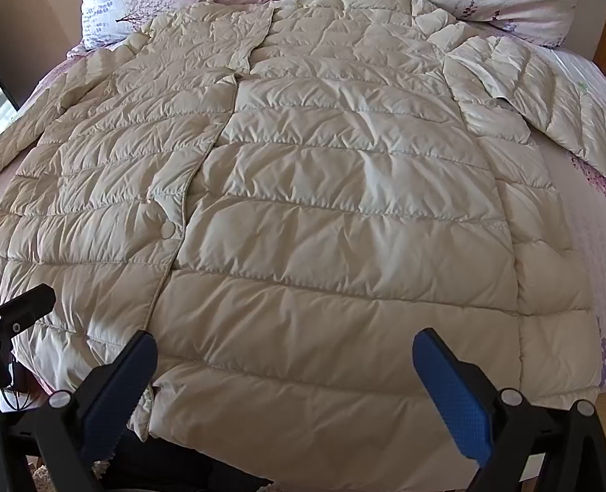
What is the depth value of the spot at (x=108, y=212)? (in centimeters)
The depth is 17.6 cm.
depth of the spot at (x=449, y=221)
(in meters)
Roughly 0.152 m.
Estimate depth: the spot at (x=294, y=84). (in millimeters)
Somewhere near 220 mm.
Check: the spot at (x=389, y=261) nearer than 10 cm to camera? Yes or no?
no
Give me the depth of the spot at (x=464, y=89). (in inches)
That's 8.7 in.
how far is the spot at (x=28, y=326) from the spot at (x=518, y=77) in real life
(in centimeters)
43.4 cm or so.
